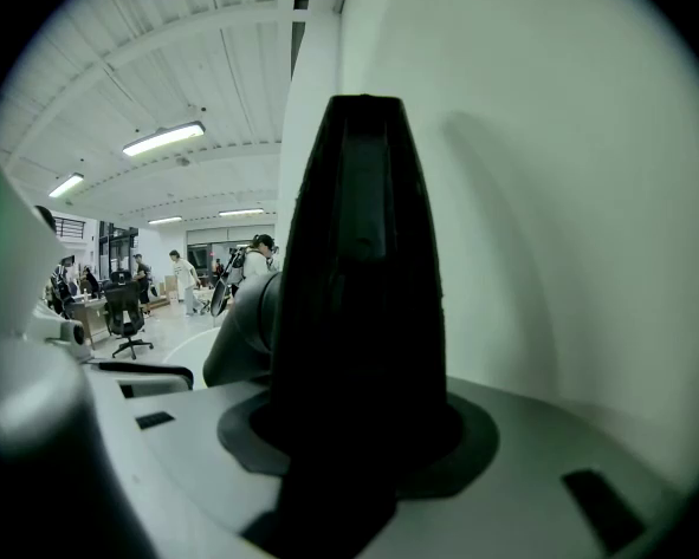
the spot at pixel (230, 209) camera distance	4.30 metres
the spot at pixel (291, 156) depth from viewpoint	0.47 metres
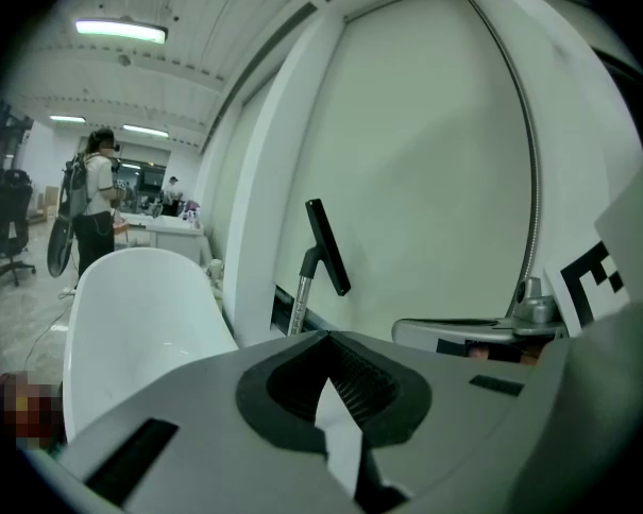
the flat black floor nozzle at (327, 246) camera distance	0.40 metres
the wand at (299, 298) depth from viewpoint	0.38 metres
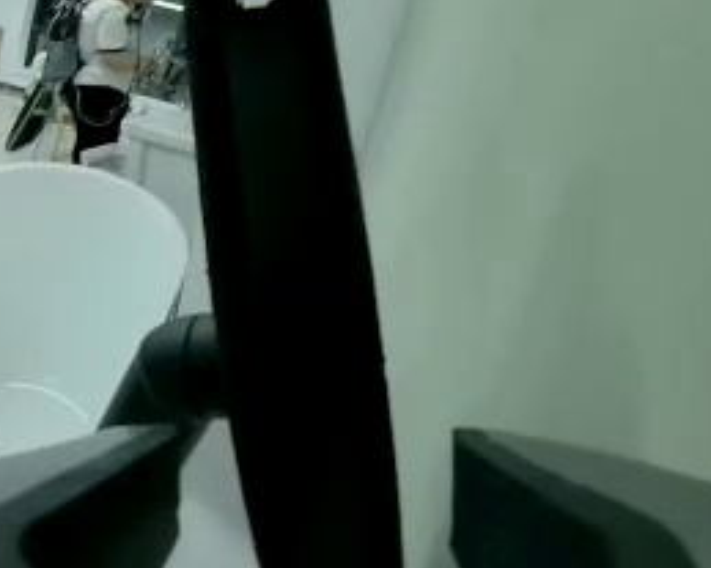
the floor nozzle at (295, 338) camera distance	0.10 metres
the spot at pixel (281, 130) depth from viewpoint	0.10 metres
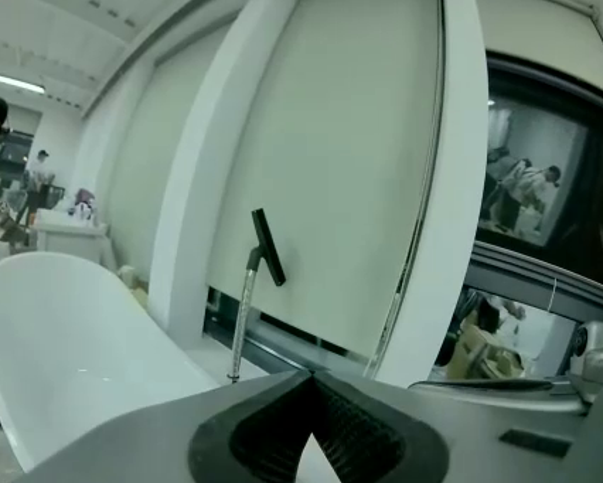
the spot at pixel (218, 231) camera distance	0.92 metres
the spot at pixel (176, 179) depth from viewpoint	0.85 metres
